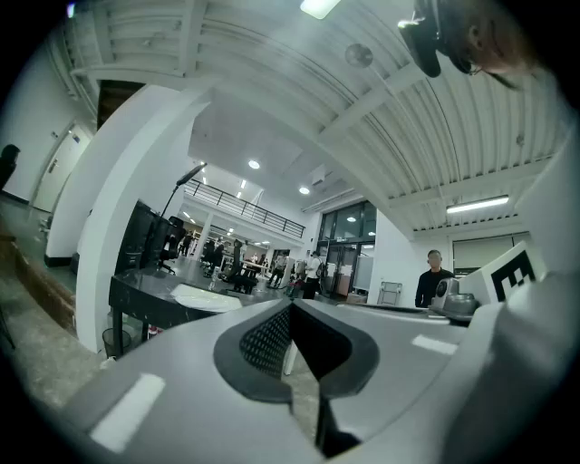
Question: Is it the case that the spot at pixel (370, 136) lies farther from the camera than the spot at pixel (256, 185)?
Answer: No

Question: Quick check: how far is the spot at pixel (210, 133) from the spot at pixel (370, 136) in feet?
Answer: roughly 22.1 ft

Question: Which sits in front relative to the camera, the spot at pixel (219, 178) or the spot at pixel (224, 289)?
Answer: It's the spot at pixel (224, 289).

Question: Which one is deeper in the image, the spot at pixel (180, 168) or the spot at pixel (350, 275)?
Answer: The spot at pixel (350, 275) is farther.

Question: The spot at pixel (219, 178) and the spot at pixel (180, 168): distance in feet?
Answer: Close to 15.3 ft.

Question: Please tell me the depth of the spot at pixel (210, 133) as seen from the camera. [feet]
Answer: It's about 16.3 ft away.

